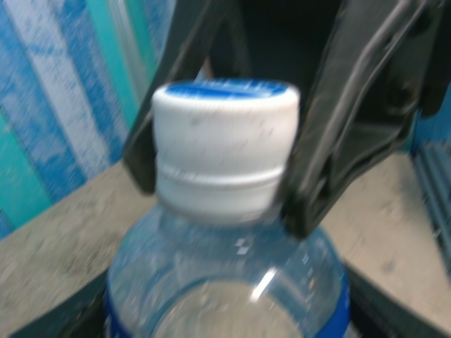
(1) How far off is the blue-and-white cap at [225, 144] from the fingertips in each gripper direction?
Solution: 0.1 cm to the left, 5.5 cm up, 2.6 cm back
